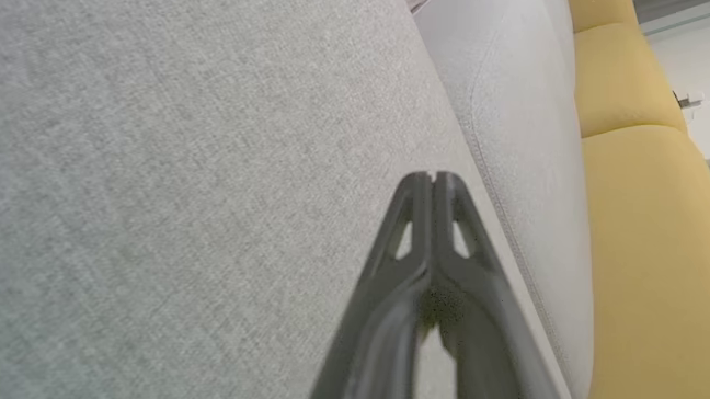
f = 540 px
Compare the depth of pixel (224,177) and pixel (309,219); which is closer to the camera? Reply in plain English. Pixel (224,177) and pixel (309,219) differ in depth, and the closer of them is pixel (224,177).
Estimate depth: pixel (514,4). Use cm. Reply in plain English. The scene depth at pixel (514,4) is 104.9 cm.
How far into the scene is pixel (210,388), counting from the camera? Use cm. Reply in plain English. The scene depth at pixel (210,388) is 15.6 cm.
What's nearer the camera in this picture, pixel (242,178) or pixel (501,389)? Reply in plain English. Depth-wise, of pixel (242,178) and pixel (501,389), the nearer is pixel (501,389).
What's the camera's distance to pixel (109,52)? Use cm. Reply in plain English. The camera sees pixel (109,52) at a depth of 15.0 cm.
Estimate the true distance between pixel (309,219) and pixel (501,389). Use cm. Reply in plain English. From pixel (309,219) to pixel (501,389) it is 14.8 cm.
